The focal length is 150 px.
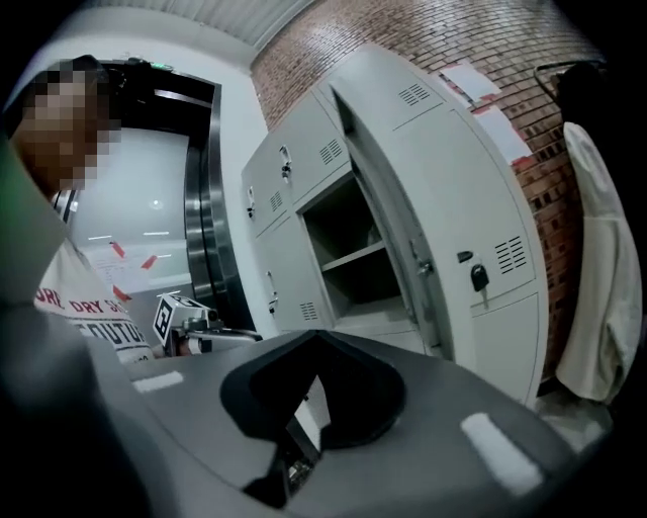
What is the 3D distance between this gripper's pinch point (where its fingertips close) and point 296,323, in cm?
52.5

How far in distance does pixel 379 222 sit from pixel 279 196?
16.32 inches

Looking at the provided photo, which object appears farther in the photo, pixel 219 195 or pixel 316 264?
pixel 219 195

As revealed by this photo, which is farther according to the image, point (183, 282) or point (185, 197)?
point (185, 197)

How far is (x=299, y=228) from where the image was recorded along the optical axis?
1.723 ft

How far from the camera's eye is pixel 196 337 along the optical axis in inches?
5.89

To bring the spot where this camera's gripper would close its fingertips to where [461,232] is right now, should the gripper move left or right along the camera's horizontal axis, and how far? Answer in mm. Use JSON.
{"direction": "right", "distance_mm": 296}

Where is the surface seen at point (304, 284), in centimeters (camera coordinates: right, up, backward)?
(-6.5, -9.8, -53.1)

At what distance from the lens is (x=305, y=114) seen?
46.6 centimetres

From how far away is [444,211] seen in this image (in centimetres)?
27.1

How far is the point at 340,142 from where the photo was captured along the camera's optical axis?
1.313ft

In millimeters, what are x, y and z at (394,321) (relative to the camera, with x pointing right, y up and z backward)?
(186, -167, -360)

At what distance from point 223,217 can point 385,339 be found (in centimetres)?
82.6

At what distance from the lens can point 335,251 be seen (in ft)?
2.101

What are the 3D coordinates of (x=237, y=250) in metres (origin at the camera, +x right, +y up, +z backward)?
(-0.416, 0.032, -0.681)

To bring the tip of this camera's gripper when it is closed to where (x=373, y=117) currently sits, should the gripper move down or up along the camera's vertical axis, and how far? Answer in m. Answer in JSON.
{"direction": "up", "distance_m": 0.216}

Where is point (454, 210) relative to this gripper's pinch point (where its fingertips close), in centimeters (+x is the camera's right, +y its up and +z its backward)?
(28.4, 15.0, -15.1)

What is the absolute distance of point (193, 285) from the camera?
0.625 metres

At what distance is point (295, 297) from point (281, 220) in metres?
0.308

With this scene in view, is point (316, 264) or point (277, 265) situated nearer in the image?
point (316, 264)

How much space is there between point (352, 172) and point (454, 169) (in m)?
0.261

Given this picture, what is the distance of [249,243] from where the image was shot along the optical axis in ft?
2.426

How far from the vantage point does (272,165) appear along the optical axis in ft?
1.965

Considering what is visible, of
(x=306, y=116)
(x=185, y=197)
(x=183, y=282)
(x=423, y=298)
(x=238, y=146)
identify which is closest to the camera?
(x=423, y=298)

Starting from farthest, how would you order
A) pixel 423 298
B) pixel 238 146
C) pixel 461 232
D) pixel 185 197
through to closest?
pixel 238 146 > pixel 185 197 > pixel 461 232 > pixel 423 298

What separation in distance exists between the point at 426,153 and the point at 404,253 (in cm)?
26.5

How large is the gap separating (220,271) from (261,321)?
0.286 metres
